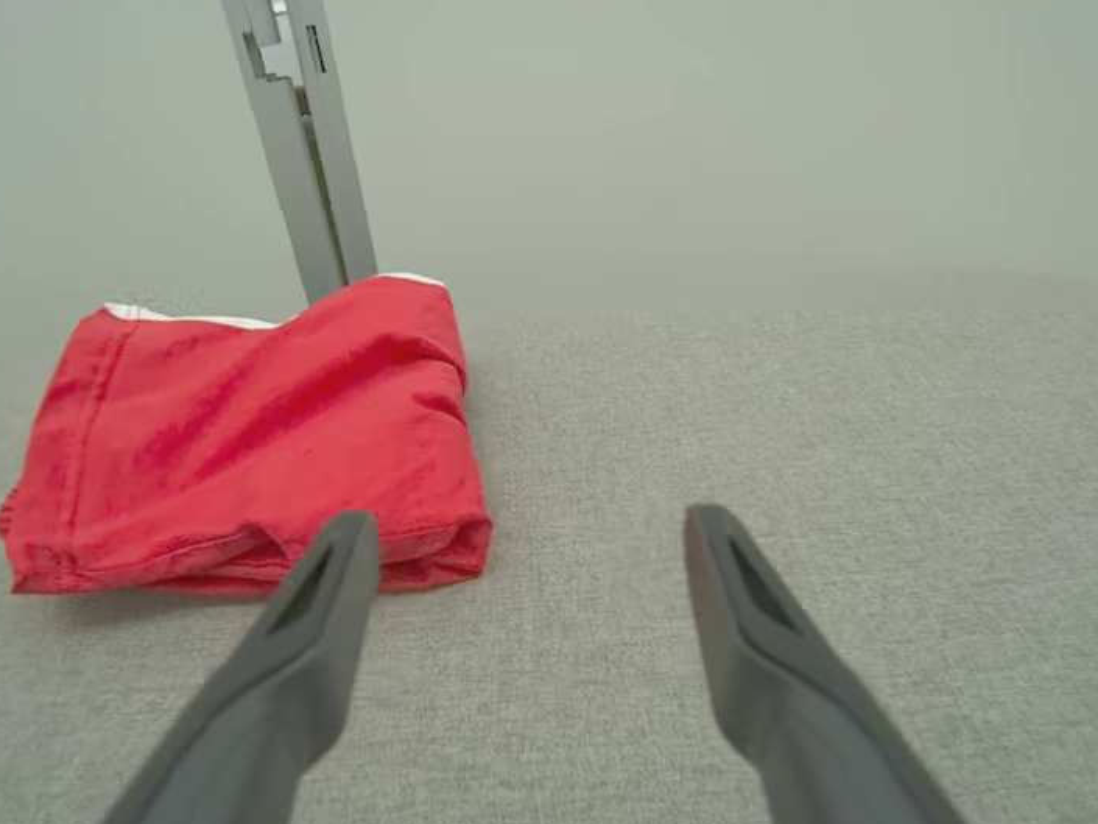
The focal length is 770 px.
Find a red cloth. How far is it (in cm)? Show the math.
Location: (223, 430)
Edges: (20, 478), (464, 425)
Apparent span = √((464 - 20)² + (478 - 425)²) = 447 px
Actual span ≈ 15.2 cm
Depth = focal length · actual span / apparent span = 770 · 15.2 / 447 = 26.2 cm
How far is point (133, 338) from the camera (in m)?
0.306
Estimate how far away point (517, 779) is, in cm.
19.8
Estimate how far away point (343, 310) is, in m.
0.322
